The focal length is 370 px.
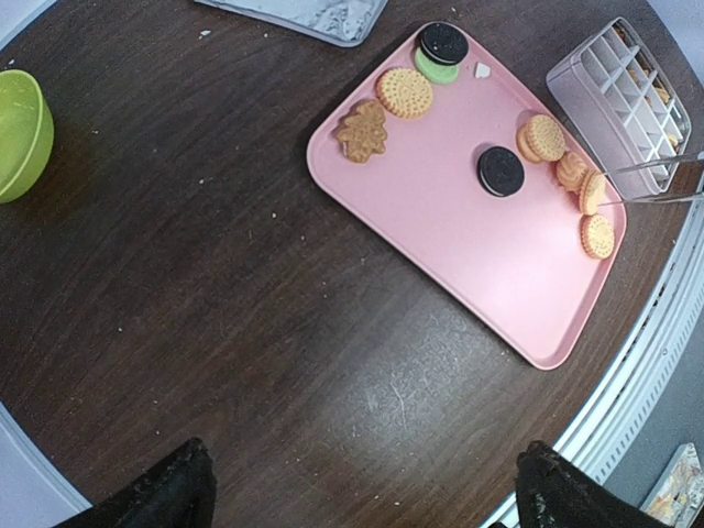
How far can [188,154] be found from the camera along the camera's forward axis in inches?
10.10

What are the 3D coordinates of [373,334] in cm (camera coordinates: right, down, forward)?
(0.9, 4.6, 28.7)

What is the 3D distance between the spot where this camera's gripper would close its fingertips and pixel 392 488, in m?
0.237

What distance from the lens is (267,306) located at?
269 mm

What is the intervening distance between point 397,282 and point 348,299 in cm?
4.2

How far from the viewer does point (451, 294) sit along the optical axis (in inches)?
11.95

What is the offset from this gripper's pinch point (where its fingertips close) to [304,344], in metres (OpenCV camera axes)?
(-0.045, -0.001, 0.181)

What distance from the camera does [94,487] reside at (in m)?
0.226

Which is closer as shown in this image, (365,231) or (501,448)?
(365,231)

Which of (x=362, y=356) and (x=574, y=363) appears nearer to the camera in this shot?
(x=362, y=356)

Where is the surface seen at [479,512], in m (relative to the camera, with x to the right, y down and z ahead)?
(0.118, 0.237, 0.307)

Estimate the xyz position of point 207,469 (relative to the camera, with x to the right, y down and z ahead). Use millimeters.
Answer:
(-45, 56, 91)

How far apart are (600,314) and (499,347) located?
14.1 cm

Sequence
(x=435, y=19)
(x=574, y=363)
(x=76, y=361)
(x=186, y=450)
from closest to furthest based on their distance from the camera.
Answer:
(x=186, y=450)
(x=76, y=361)
(x=435, y=19)
(x=574, y=363)

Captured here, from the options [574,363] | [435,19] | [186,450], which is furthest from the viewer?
[574,363]

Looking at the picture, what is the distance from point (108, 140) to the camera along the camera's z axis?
0.240 meters

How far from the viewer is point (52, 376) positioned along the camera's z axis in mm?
223

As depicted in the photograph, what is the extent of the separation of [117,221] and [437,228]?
0.257 metres

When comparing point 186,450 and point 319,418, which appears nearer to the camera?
point 186,450

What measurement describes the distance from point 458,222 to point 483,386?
146mm

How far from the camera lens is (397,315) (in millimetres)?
292

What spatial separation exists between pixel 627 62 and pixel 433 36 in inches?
10.27

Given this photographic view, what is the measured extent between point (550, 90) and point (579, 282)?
212 millimetres

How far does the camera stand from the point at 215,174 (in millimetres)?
261

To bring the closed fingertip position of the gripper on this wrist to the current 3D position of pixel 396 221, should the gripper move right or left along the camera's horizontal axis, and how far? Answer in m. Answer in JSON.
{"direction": "right", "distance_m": 0.026}

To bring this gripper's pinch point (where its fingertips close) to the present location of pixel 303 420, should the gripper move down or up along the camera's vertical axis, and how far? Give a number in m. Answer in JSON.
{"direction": "down", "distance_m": 0.061}

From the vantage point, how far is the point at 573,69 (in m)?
0.295
